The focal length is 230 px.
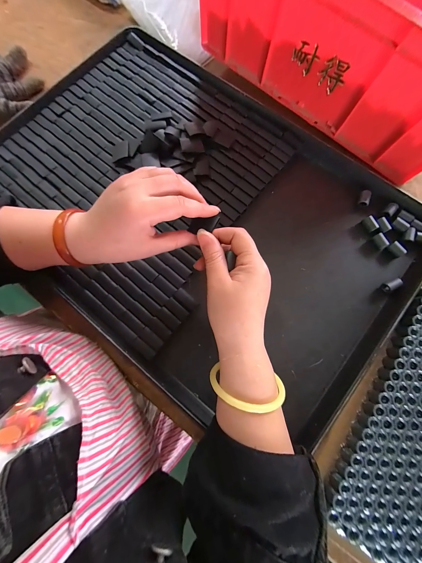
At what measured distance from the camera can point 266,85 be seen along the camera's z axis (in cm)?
35.5

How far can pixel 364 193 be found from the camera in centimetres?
32.6

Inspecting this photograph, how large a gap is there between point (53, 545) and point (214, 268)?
8.31 inches

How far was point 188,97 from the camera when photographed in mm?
365

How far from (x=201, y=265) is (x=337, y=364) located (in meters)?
0.210

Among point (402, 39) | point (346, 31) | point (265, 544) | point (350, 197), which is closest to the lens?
point (265, 544)

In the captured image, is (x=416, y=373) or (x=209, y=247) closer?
(x=209, y=247)

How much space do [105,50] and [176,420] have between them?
0.584 meters

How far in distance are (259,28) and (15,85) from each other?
0.388 meters

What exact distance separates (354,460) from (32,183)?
533 mm

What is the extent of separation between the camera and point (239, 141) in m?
0.344

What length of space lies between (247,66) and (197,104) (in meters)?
0.097

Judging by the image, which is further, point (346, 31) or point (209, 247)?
point (346, 31)

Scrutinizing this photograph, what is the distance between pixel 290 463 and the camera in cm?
18.9

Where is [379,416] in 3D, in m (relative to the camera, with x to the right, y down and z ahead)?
(0.185, 0.148, 0.252)

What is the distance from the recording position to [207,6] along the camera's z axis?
1.068ft

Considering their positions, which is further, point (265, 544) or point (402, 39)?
point (402, 39)

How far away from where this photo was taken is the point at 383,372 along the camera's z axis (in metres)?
0.271

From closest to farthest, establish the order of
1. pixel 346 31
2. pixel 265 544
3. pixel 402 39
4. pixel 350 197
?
pixel 265 544, pixel 402 39, pixel 346 31, pixel 350 197

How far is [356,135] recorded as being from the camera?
325 millimetres

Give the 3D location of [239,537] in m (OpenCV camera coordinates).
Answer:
(0.021, 0.192, 0.172)

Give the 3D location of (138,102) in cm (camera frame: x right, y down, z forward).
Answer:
(-11.4, -28.3, 36.3)

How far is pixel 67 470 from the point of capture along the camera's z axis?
17.1 centimetres
